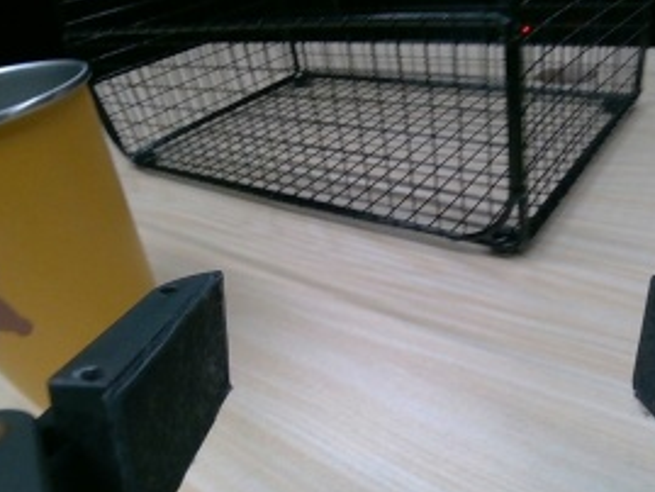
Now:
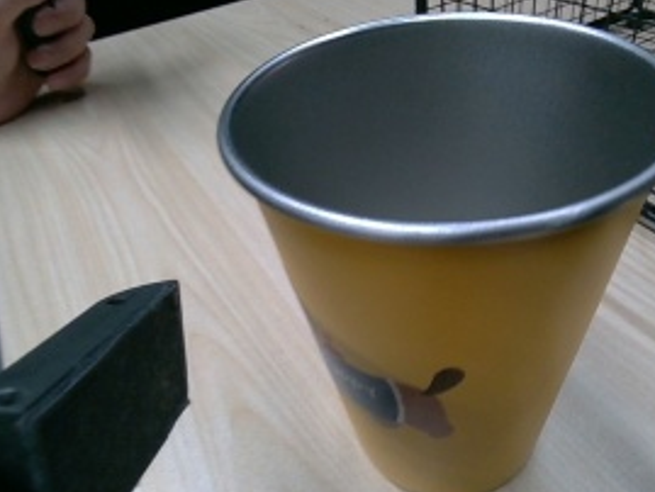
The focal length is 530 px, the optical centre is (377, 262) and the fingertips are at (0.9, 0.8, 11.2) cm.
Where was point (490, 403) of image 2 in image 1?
[38, 289]
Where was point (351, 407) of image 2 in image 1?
out of view
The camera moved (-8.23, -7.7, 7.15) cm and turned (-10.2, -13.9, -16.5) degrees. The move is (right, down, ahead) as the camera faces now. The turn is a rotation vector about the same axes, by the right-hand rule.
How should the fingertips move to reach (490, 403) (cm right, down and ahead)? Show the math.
Same point in image 1: (38, 289)
Lens distortion: small
Without the rotation = (38, 289) rotated by (10.2, 13.9, 16.5) degrees = (210, 126)
Shift in x = 210 - 490 = -280 px
Pixels from centre = 210 - 377 = -167 px
Depth = (focal length * move right - pixels from centre * move ahead) / shift = (530 * (-8.23) - (-167) * 7.15) / (-280) = (-4361.9 - (-1194.05)) / (-280) = -3167.85 / (-280) = 11.3 cm
Right of the camera = (x - centre x) * depth / focal length = (490 - 377) * 11.3 / 530 = 2.4 cm
Down from the camera = (y - centre y) * depth / focal length = (403 - 262) * 11.3 / 530 = 3.0 cm
From the fingertips = (right, down, depth) - fingertips = (2.4, 3.0, 11.3) - (0.9, 0.8, 11.2) = (1.5, 2.2, 0.1) cm
Between the fingers? no
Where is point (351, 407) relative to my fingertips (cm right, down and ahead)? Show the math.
Same point in image 1: out of view, so can't triangulate
Estimated depth ≈ 13.5 cm
Right of the camera = (x - centre x) * depth / focal length = (351 - 377) * 13.5 / 530 = -0.7 cm
Down from the camera = (y - centre y) * depth / focal length = (407 - 262) * 13.5 / 530 = 3.7 cm
From the fingertips = (right, down, depth) - fingertips = (-0.7, 3.7, 13.5) - (0.9, 0.8, 11.2) = (-1.6, 2.9, 2.3) cm
Between the fingers? no
